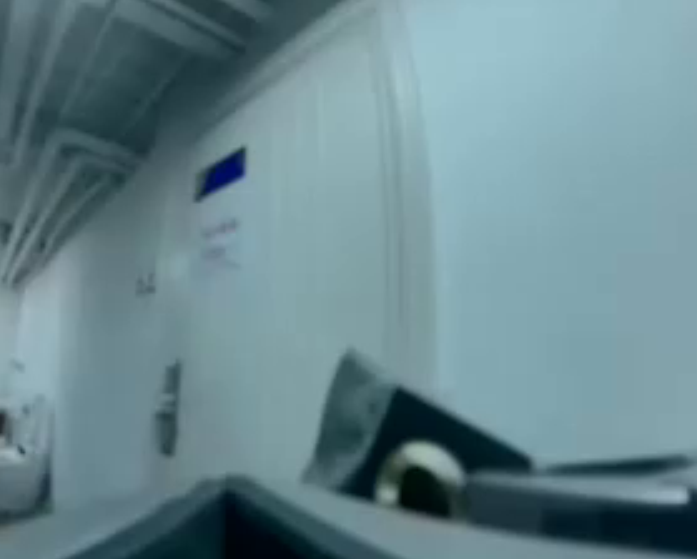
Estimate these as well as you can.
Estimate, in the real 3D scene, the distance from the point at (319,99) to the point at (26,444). About 3367 millimetres
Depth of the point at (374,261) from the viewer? About 786 millimetres
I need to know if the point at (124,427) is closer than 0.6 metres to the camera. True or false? False
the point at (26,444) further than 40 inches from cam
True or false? True
